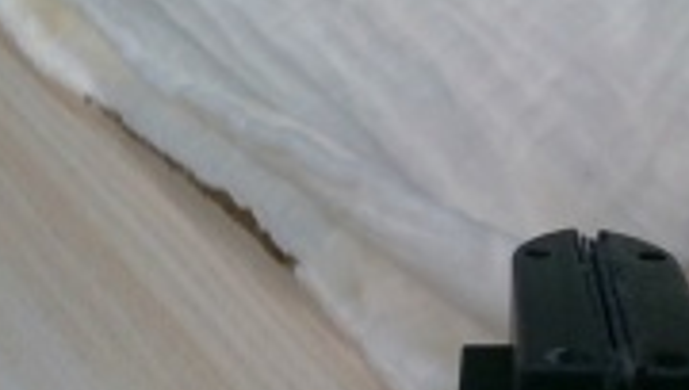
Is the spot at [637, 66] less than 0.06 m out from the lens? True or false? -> False
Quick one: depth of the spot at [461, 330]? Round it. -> 11 cm
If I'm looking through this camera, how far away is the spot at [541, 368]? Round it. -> 7 cm
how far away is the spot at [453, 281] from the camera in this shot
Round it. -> 11 cm
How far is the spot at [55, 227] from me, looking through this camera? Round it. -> 16 cm
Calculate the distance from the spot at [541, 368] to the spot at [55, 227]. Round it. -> 11 cm
